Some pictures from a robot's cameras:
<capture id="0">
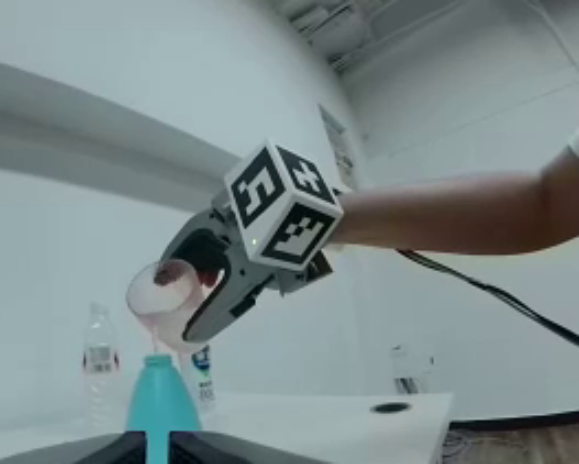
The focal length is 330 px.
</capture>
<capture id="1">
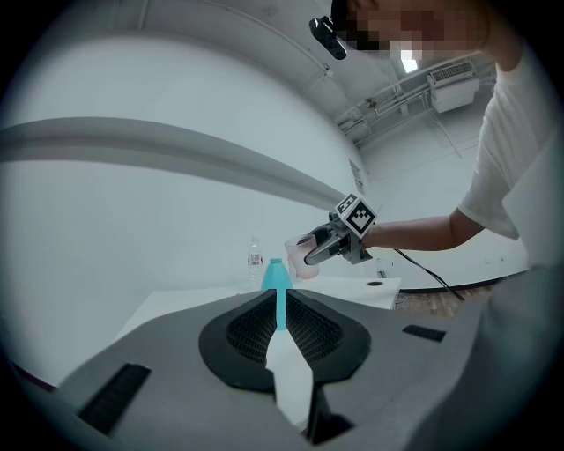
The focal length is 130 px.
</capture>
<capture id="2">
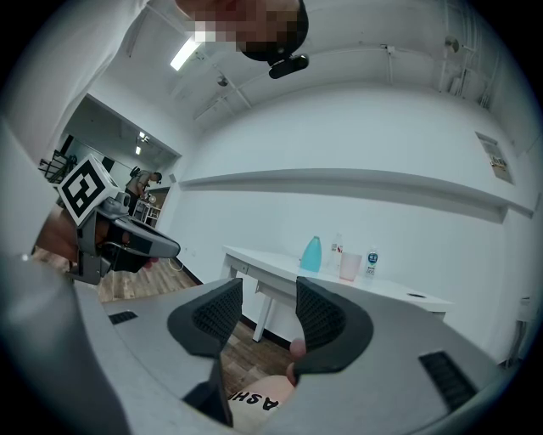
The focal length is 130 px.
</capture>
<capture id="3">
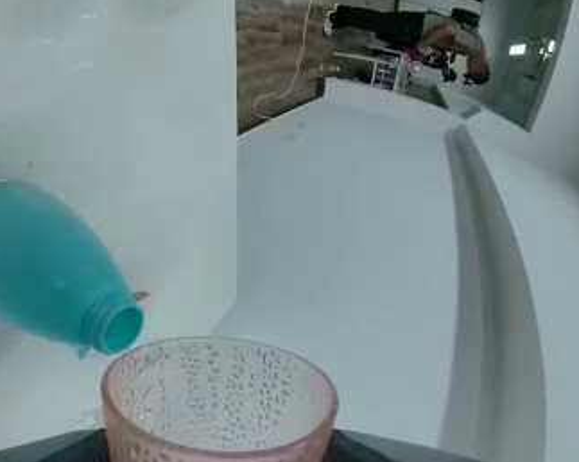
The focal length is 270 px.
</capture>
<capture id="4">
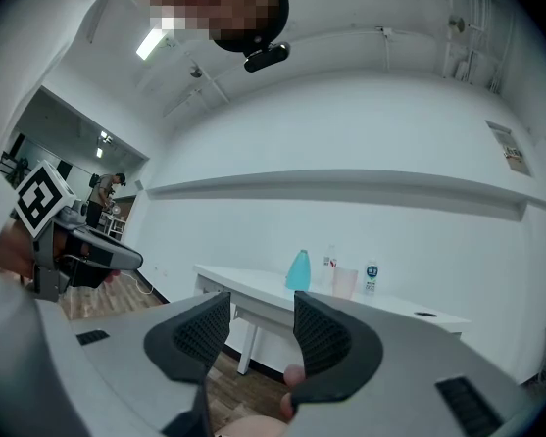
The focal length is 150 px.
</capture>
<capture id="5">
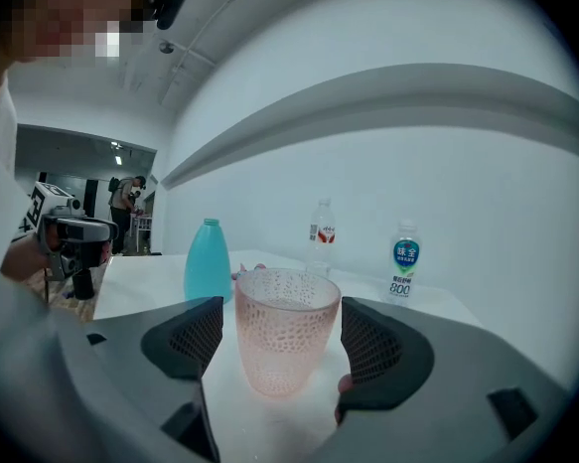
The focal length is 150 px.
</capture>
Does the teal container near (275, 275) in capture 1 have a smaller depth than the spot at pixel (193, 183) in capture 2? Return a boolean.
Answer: True
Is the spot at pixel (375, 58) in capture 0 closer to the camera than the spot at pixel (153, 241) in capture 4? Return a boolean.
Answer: False
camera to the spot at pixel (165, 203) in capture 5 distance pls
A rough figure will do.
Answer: 7 feet
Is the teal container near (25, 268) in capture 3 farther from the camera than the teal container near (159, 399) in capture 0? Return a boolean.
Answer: False
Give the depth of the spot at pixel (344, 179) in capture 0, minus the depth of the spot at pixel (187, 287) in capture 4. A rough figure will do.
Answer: 3 feet
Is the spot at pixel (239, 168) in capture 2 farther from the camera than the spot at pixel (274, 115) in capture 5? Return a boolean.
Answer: True
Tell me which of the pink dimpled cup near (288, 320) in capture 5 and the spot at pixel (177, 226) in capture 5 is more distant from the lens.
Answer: The spot at pixel (177, 226) in capture 5
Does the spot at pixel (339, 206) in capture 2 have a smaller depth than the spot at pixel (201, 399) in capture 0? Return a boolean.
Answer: False
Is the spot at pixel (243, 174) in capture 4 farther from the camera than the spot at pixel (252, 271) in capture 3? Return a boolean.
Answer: True
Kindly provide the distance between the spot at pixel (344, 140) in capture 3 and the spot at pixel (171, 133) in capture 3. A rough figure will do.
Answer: 5 feet
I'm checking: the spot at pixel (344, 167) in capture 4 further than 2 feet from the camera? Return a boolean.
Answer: True
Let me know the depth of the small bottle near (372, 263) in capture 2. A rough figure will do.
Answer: 2 feet
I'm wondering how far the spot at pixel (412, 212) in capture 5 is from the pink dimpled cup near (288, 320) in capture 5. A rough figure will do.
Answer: 2 feet
